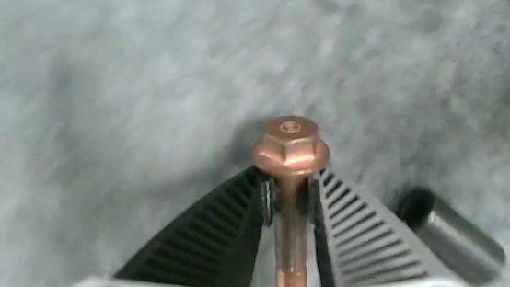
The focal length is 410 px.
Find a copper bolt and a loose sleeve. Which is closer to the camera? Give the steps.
Copper bolt: at (290, 144), depth ≈ 11.0 cm
Loose sleeve: at (451, 230), depth ≈ 13.1 cm
Depths: 11.0 < 13.1
Closer to the camera: copper bolt
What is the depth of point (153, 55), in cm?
12.2
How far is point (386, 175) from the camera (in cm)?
13.5
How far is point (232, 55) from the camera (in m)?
0.12
